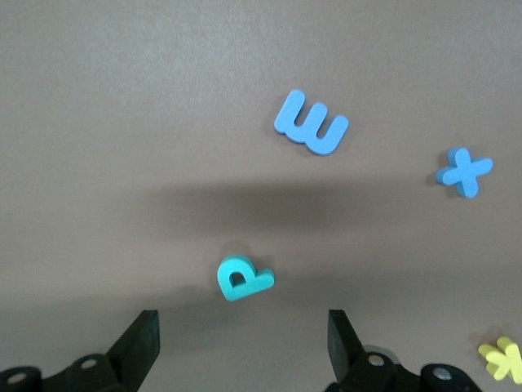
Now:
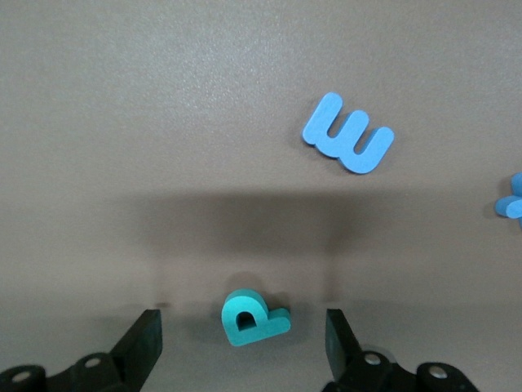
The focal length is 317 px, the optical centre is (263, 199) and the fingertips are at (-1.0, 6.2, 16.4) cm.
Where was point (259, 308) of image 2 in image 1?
[247, 268]
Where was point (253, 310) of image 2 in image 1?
[243, 270]
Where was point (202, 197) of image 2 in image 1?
[196, 181]
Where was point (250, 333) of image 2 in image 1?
[242, 289]
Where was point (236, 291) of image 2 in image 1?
[229, 256]
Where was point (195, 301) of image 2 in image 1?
[194, 268]
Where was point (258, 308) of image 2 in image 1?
[247, 268]
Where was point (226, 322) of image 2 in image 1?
[221, 281]
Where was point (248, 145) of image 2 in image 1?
[231, 136]
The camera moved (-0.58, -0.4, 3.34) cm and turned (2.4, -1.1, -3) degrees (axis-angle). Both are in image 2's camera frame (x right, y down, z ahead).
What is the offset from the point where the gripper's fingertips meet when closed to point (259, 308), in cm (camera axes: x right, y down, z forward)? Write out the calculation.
Match in image 1: (247, 268)
Lens distortion: small
Without the rotation = (247, 268) rotated by (-2.4, 1.1, 3) degrees = (249, 281)
Parallax in y = 281 − 308 = -27 px
Pixels from centre = 281 − 199 = 82 px
Depth = (focal length × move down − pixels from centre × move ahead) ÷ parallax = (317 × (-0.4) − 82 × 3.34) ÷ (-27) = (-126.8 − 273.88) ÷ (-27) = -400.68 ÷ (-27) = 14.8 cm
Right of the camera = (x − centre x) × depth ÷ focal length = (259 − 263) × 14.8 ÷ 317 = -0.2 cm
Down from the camera = (y − centre y) × depth ÷ focal length = (308 − 199) × 14.8 ÷ 317 = 5.1 cm
Offset = (right, down, depth) − fingertips = (-0.2, 5.1, 14.8) − (-1.0, 6.2, 16.4) = (0.8, -1.1, -1.6) cm
Between the fingers? maybe
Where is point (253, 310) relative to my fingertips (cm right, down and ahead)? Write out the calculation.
Match in image 1: (243, 270)
Lens distortion: small
Without the rotation = (243, 270) rotated by (-2.4, 1.1, 3) degrees = (245, 283)
Parallax in y = 283 − 310 = -27 px
Pixels from centre = 283 − 199 = 84 px
Depth = (focal length × move down − pixels from centre × move ahead) ÷ parallax = (317 × (-0.4) − 84 × 3.34) ÷ (-27) = (-126.8 − 280.56) ÷ (-27) = -407.36 ÷ (-27) = 15.1 cm
Right of the camera = (x − centre x) × depth ÷ focal length = (253 − 263) × 15.1 ÷ 317 = -0.5 cm
Down from the camera = (y − centre y) × depth ÷ focal length = (310 − 199) × 15.1 ÷ 317 = 5.3 cm
Offset = (right, down, depth) − fingertips = (-0.5, 5.3, 15.1) − (-1.0, 6.2, 16.4) = (0.5, -0.9, -1.3) cm
Between the fingers? maybe
